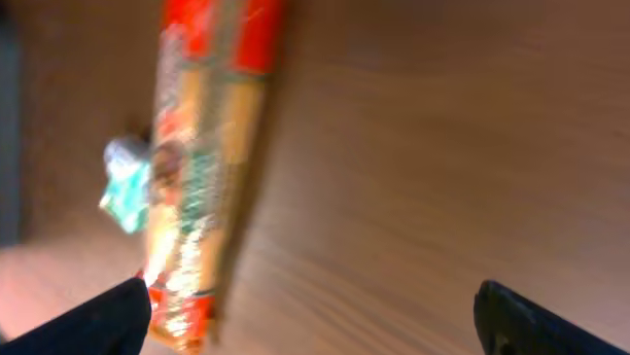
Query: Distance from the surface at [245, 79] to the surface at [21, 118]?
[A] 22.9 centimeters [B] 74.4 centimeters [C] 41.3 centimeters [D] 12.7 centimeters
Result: [C] 41.3 centimeters
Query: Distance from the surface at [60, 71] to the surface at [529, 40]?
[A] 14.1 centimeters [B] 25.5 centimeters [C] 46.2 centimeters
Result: [C] 46.2 centimeters
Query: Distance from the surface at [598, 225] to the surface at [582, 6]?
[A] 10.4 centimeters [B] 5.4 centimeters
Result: [A] 10.4 centimeters
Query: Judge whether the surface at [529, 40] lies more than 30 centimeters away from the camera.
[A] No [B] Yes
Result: [A] No
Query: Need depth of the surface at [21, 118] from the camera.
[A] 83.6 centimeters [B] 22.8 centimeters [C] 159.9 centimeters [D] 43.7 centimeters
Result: [D] 43.7 centimeters
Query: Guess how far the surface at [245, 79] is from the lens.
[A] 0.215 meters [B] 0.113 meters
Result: [A] 0.215 meters
